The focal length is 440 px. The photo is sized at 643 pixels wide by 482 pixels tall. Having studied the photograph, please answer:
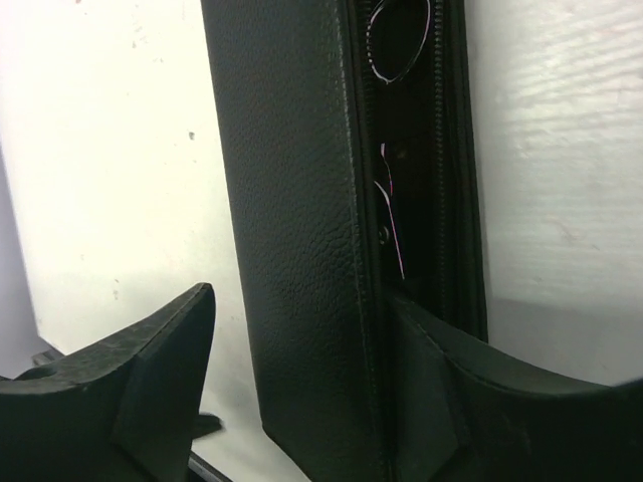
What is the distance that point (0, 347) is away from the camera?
2.143 feet

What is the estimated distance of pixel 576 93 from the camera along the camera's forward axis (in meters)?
0.11

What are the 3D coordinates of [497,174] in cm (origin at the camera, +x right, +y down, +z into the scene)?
(5.2, -2.0, 13.2)

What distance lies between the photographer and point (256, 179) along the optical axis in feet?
0.54

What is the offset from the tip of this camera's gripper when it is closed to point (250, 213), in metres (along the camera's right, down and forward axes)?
(-0.019, -0.029, 0.023)

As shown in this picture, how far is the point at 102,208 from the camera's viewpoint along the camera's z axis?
1.190ft

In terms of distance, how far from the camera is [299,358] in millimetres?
164

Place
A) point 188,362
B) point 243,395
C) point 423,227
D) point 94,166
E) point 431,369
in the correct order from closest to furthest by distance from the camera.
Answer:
1. point 431,369
2. point 188,362
3. point 423,227
4. point 243,395
5. point 94,166

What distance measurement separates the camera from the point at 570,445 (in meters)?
0.05

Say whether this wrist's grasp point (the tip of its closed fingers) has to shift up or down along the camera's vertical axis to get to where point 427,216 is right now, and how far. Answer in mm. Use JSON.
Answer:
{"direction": "up", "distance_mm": 26}

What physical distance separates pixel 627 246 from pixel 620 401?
8.6 centimetres

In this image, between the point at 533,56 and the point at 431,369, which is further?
the point at 533,56

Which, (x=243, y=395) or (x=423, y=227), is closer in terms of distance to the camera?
(x=423, y=227)

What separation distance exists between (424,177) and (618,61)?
0.05m

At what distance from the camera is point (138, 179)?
304 millimetres

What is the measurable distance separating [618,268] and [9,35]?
24.33 inches

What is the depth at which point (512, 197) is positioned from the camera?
130 millimetres

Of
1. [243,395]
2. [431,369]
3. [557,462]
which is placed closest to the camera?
[557,462]

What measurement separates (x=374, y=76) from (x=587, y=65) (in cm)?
5.5

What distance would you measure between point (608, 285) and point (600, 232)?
0.047 ft

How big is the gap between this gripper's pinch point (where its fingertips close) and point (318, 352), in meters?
0.02

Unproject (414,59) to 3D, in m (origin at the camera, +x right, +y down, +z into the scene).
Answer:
(0.027, -0.053, 0.129)

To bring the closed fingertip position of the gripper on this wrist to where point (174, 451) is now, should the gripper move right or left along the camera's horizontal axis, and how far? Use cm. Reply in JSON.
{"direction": "left", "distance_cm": 2.6}

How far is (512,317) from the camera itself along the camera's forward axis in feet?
0.45

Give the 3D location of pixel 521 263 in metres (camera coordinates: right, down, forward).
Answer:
(0.059, 0.007, 0.131)

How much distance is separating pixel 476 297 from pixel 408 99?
6.4 centimetres

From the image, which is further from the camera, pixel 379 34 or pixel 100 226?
pixel 100 226
